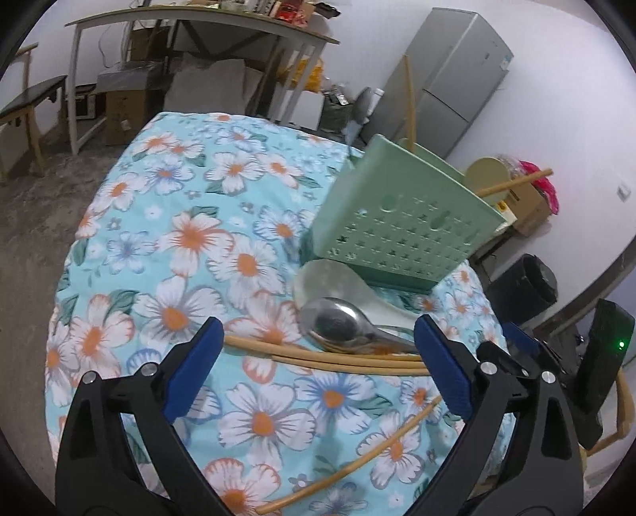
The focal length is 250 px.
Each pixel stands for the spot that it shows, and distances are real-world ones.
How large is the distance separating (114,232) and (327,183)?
26.9 centimetres

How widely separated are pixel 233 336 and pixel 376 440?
5.52 inches

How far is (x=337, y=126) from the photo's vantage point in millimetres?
1874

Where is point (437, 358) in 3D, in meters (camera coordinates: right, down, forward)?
(0.048, 0.043, 0.084)

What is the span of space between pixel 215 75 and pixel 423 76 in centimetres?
148.3

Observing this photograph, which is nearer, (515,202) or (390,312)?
(390,312)

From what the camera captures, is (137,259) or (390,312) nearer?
(137,259)

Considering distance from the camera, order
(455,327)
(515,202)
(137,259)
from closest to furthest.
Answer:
1. (137,259)
2. (455,327)
3. (515,202)

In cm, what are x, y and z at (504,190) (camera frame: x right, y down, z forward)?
(18.2, -6.1, 18.4)

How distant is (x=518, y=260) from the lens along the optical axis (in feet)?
3.572

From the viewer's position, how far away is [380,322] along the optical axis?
0.739 ft

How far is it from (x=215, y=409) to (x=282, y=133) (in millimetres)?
380

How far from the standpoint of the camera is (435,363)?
85 mm

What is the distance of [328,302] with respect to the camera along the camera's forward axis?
0.660 feet

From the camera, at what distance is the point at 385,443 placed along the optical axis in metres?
0.149

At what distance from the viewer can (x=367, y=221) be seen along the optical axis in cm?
19.7

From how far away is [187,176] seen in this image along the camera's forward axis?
0.756 feet

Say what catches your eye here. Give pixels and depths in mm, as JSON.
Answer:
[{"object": "metal spoon", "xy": [334, 322], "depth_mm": 193}, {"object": "chopsticks", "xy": [338, 359], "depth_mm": 180}, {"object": "holder", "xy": [402, 226], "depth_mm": 204}]
